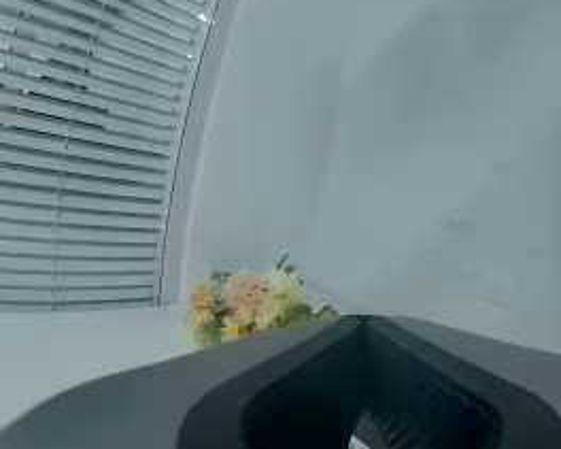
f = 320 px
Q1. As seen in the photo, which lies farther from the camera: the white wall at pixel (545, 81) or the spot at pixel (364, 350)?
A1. white wall at pixel (545, 81)

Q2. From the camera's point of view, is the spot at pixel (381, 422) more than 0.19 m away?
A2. No.

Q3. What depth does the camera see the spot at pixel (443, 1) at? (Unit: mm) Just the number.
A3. 459

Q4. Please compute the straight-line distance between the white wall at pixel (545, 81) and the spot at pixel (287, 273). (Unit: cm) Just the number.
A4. 48.5

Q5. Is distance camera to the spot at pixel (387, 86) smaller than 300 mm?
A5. No.

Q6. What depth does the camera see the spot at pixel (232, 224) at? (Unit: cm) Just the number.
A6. 60.0

